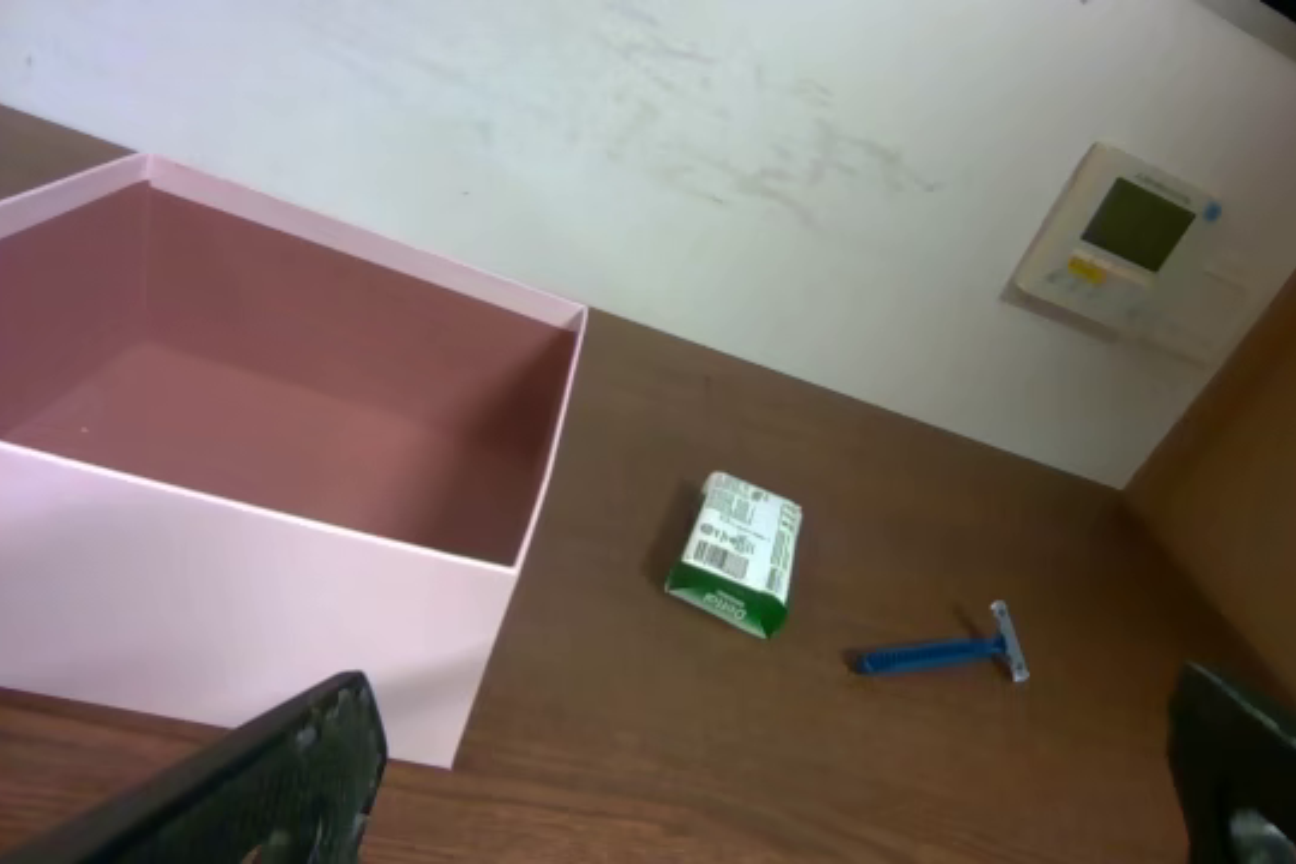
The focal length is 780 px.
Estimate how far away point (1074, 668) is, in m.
0.47
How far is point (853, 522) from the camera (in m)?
0.50
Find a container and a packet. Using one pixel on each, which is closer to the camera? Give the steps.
Container: at (258, 577), depth: about 20.9 cm
Packet: at (740, 558), depth: about 37.1 cm
Compare the depths: 20.9 < 37.1
Answer: container
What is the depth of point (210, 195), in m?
0.33
